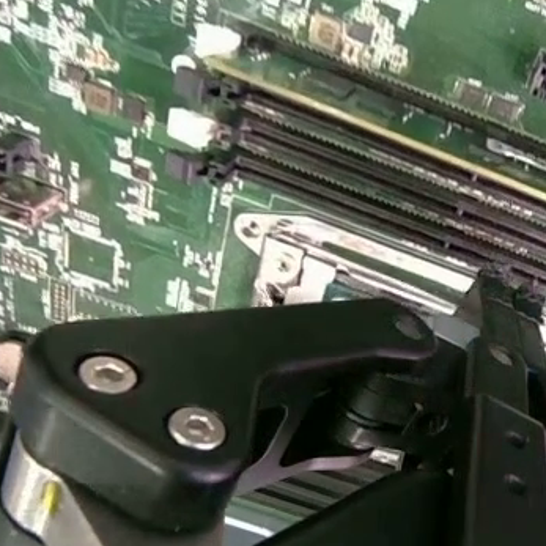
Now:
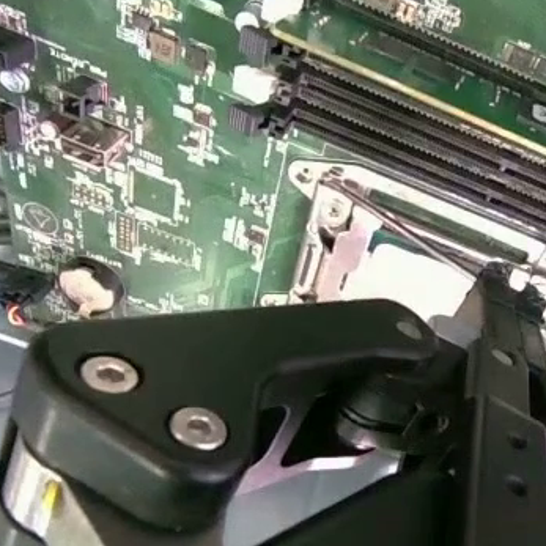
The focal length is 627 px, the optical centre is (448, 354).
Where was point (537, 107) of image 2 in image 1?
[491, 141]
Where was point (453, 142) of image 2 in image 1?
[407, 186]
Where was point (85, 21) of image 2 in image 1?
[17, 75]
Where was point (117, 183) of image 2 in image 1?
[51, 246]
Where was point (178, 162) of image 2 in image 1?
[116, 221]
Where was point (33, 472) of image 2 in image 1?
on the gripper
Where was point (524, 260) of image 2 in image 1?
hidden
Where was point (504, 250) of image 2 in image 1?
hidden
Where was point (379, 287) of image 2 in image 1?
hidden
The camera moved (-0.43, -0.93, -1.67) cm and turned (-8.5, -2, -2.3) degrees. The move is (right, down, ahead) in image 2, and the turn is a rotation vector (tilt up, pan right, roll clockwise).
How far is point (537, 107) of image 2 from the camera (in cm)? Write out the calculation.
Match in image 1: (491, 141)
Lens distortion: small
Without the rotation = (491, 141) rotated by (8.5, 2, 2.3) degrees = (528, 33)
Disparity in y = 33 - 107 = -74 px
Pixels from centre = 33 - 354 = -321 px
Depth = (focal length × move down - pixels from centre × move ahead) / disparity = (627 × (-0.93) - (-321) × (-1.67)) / (-74) = (-583.11 - 536.07) / (-74) = -1119.18 / (-74) = 15.1 cm
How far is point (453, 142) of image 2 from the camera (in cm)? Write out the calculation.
Match in image 1: (407, 186)
Lens distortion: small
Without the rotation = (407, 186) rotated by (8.5, 2, 2.3) degrees = (436, 81)
Disparity in y = 81 - 142 = -61 px
Pixels from centre = 81 - 354 = -273 px
Depth = (focal length × move down - pixels from centre × move ahead) / disparity = (627 × (-0.93) - (-273) × (-1.67)) / (-61) = (-583.11 - 455.91) / (-61) = -1039.02 / (-61) = 17.0 cm
